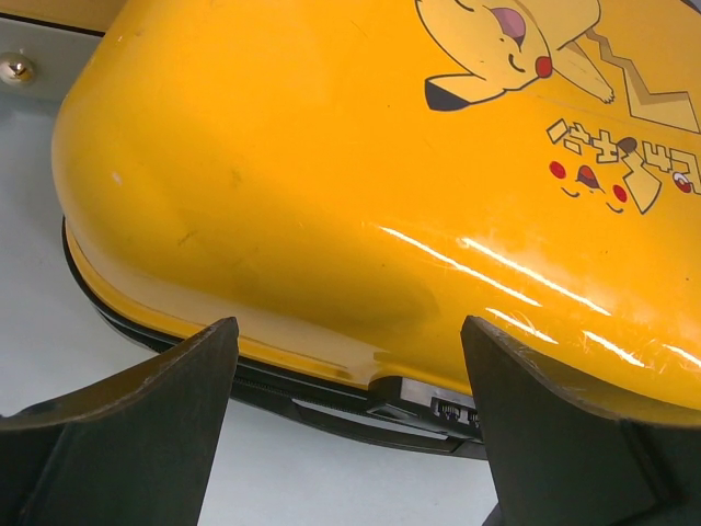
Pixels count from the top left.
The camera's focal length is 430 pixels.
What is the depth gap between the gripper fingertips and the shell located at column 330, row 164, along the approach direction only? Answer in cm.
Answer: ~4.0 cm.
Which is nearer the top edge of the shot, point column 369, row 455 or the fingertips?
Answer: The fingertips.
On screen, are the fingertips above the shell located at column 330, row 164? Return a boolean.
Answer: False.
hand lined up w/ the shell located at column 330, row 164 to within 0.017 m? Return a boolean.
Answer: False
